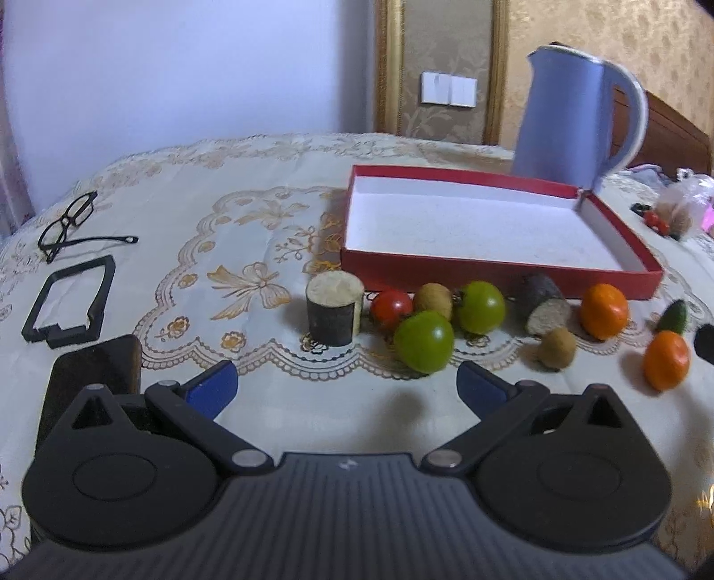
Does a 1 centimeter opening suffice to grasp the green fruit at 425,337 across its width?
no
Which one is closer up, the blue electric kettle or the green fruit at 425,337?
the green fruit
camera to the red box distance pls
[centimetres]
32.1 centimeters
Please give distance of the green fruit at 425,337 from the red box at 417,226. [centimetres]
17.3 centimeters
